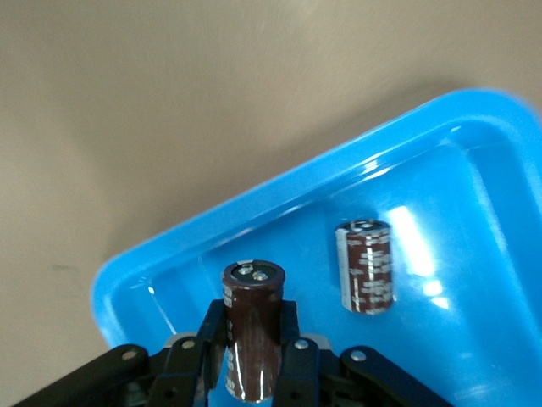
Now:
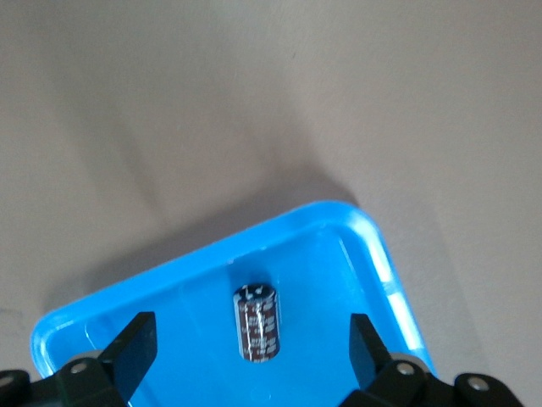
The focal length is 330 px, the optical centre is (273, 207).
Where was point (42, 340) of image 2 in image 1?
[107, 294]
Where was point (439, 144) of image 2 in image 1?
out of view
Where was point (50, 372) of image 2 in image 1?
[115, 332]
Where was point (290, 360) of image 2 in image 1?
[399, 319]
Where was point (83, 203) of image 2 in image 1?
[146, 133]
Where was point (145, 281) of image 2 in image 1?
[229, 212]
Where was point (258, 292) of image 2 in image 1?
[367, 226]
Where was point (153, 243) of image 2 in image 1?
[229, 177]
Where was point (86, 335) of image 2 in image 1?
[151, 290]
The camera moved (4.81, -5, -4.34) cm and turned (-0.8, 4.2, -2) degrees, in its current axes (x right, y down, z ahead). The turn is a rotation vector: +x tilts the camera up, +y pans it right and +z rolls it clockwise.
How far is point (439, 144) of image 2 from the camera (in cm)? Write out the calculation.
Same point in image 1: out of view, so can't triangulate
Estimated depth ≈ 21.7 cm
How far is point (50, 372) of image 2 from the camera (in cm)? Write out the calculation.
Same point in image 1: (115, 332)
Lens distortion: small
With the camera's turn undone = (115, 332) rotated by (0.8, -4.2, 2) degrees = (81, 325)
Disparity in y = 325 − 372 = -47 px
Pixels from centre = 325 − 207 = 118 px
Depth = (focal length × move down − pixels from centre × move ahead) ÷ disparity = (330 × (-5) − 118 × (-4.34)) ÷ (-47) = (-1650 − (-512.12)) ÷ (-47) = -1137.88 ÷ (-47) = 24.2 cm
